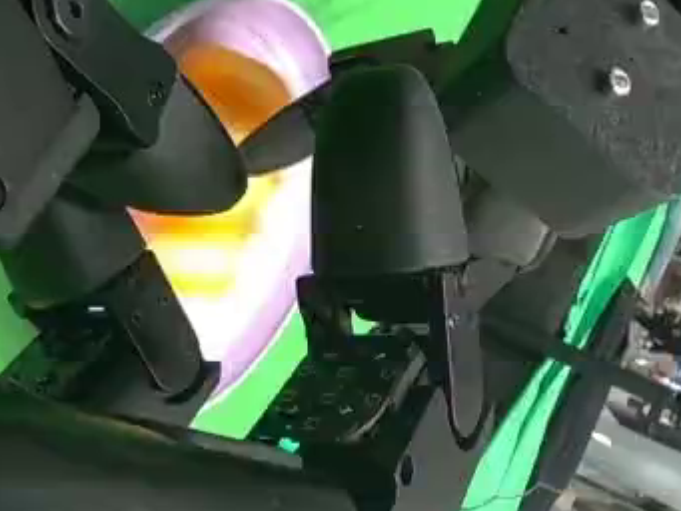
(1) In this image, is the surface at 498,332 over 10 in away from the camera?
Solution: Yes.
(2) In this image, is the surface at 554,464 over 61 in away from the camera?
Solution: No.
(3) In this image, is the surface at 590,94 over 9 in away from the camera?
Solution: No.
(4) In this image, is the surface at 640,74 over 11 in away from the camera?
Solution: No.
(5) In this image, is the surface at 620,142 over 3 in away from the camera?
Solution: Yes.
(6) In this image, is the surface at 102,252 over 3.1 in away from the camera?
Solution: Yes.
